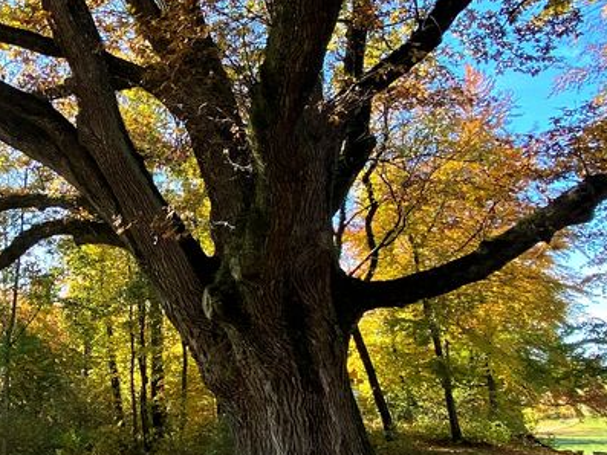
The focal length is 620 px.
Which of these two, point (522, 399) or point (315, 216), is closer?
point (315, 216)

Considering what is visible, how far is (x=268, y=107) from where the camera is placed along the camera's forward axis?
14.4 feet

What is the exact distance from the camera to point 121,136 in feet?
17.9

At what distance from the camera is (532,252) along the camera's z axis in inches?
717

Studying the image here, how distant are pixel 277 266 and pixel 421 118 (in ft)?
27.3

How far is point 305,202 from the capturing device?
17.4 ft

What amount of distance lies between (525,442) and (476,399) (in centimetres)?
195

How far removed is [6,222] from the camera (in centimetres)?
1151

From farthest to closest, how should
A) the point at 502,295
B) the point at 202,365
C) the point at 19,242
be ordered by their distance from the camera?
the point at 502,295
the point at 19,242
the point at 202,365

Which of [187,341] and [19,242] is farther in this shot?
[19,242]

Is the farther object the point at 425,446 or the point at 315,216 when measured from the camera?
the point at 425,446

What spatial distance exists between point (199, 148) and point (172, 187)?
34.6ft

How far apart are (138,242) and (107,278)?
14.1 metres

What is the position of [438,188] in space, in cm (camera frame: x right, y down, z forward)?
(222, -75, 1229)

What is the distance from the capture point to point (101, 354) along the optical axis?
815 inches

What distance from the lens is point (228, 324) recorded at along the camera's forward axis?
18.4 feet

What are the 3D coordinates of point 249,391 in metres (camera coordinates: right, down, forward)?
(-0.55, 1.50, 5.92)

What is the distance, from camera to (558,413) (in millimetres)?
21029

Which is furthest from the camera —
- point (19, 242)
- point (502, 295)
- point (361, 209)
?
point (502, 295)

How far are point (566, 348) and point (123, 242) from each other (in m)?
14.8

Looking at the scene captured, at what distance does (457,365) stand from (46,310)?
1246 cm

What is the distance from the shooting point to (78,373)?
803 inches

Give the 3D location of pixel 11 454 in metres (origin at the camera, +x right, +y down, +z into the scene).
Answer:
(-8.66, 6.85, 17.49)
